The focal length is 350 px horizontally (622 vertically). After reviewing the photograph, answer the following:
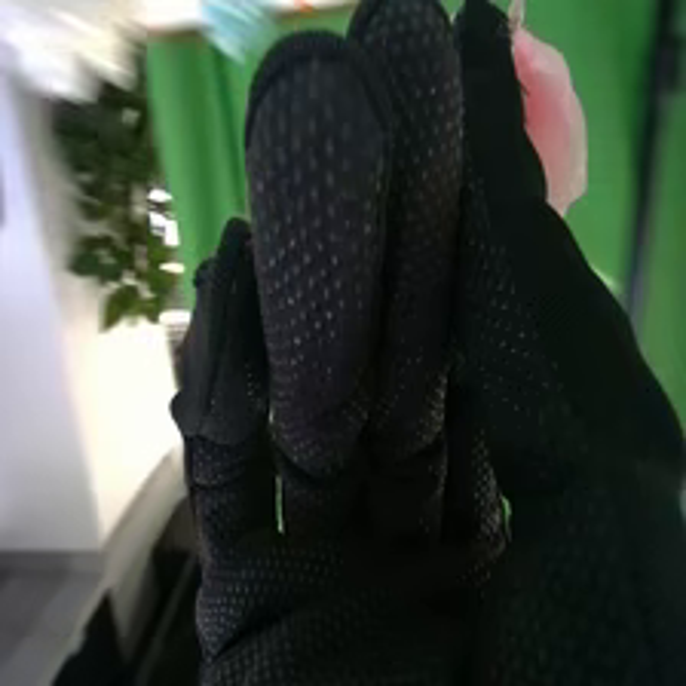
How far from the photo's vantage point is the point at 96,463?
2.814 metres

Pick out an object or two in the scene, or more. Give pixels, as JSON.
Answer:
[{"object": "pink flower", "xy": [549, 120]}]

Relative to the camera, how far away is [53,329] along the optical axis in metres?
2.501

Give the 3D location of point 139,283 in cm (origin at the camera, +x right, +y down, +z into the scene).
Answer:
(-168.0, -26.3, 279.1)

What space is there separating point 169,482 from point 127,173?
1.956 meters

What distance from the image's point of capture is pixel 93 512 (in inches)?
110.30

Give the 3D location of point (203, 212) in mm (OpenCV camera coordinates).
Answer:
(-530, -267, 1280)

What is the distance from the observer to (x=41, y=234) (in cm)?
238.0

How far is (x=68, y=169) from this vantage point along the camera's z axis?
2.469 metres

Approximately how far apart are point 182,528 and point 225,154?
3.025 metres

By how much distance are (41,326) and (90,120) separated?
0.914 metres

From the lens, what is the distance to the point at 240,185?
1254mm

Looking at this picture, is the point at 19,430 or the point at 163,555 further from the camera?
the point at 163,555

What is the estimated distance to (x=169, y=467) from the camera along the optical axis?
368.8cm

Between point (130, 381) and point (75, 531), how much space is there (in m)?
0.790

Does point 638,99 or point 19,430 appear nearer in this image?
point 638,99

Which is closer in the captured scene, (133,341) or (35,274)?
(35,274)

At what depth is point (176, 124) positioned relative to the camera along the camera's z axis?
1.217m
